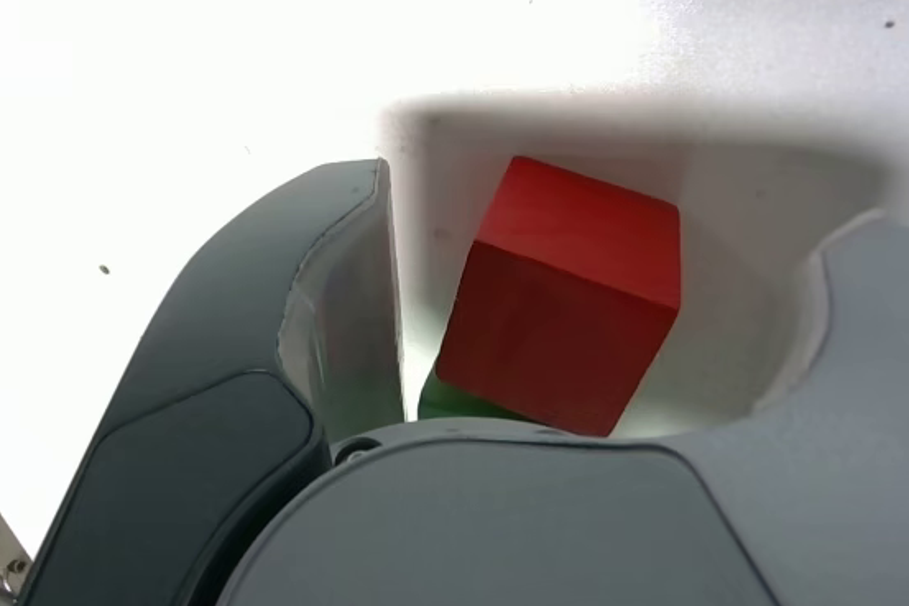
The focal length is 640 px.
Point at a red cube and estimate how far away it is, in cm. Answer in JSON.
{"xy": [569, 294], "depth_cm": 11.8}
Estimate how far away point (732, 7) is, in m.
0.12
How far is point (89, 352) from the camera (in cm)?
27.4
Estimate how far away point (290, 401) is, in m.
0.07
